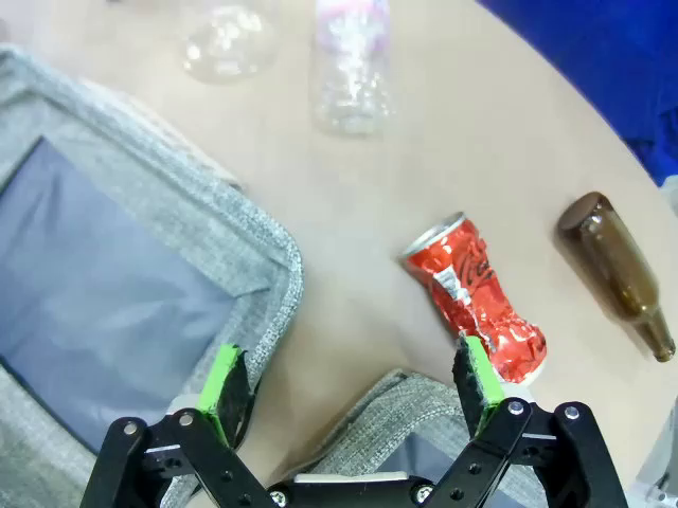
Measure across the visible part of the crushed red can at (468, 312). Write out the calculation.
True span ≈ 4.5 cm
Endpoints: (448, 327), (503, 289)
Apparent span = sqrt((503 - 448)^2 + (327 - 289)^2) = 67 px
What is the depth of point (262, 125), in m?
0.267
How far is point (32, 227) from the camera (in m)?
0.225
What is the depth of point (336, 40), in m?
0.283
